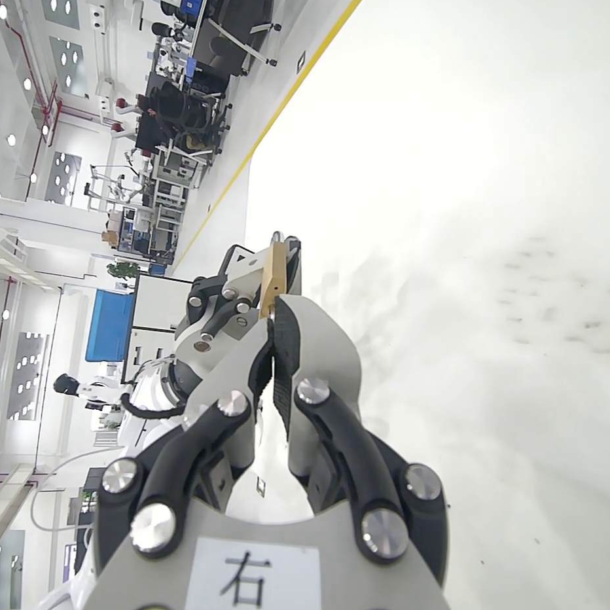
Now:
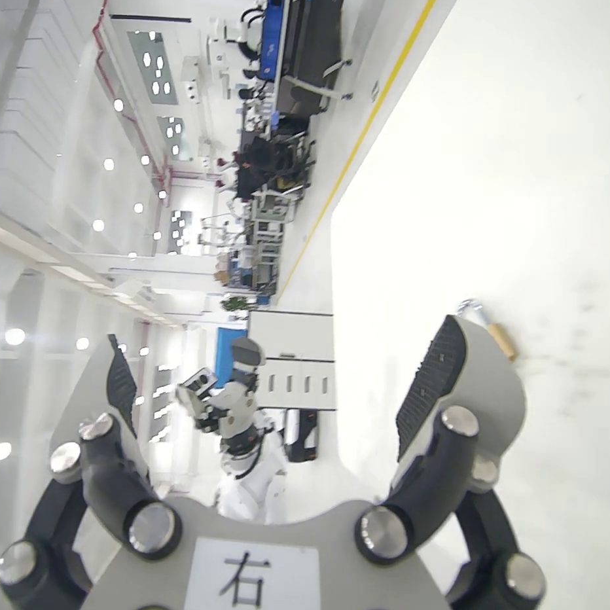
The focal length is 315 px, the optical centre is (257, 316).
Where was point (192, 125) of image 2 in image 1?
[92, 58]
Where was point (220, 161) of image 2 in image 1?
[120, 102]
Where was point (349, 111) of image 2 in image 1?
[272, 79]
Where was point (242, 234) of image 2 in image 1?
[139, 193]
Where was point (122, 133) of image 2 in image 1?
[1, 46]
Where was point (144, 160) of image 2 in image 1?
[26, 83]
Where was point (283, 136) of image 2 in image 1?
[197, 92]
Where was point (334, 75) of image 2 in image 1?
[261, 36]
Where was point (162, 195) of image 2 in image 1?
[45, 130]
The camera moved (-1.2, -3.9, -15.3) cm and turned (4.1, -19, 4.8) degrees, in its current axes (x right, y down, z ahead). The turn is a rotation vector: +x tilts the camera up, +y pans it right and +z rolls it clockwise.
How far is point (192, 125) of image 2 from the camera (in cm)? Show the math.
Same point in image 1: (92, 58)
Lens distortion: too large to triangulate
Depth ≈ 561.6 cm
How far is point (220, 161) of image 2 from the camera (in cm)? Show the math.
Same point in image 1: (120, 102)
Lens distortion: too large to triangulate
Depth ≈ 571.8 cm
